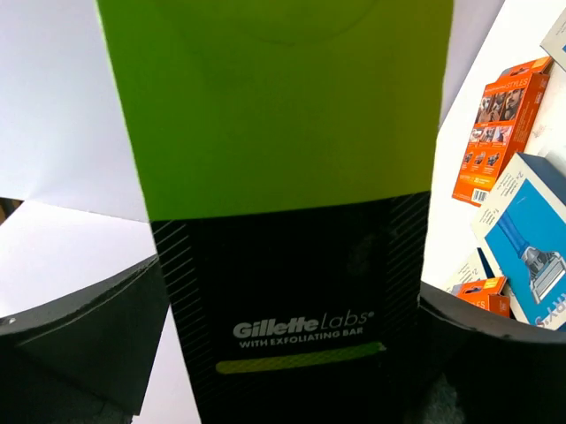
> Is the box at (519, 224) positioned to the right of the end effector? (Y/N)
Y
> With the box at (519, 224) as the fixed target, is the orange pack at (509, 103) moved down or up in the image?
down
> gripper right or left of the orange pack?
left
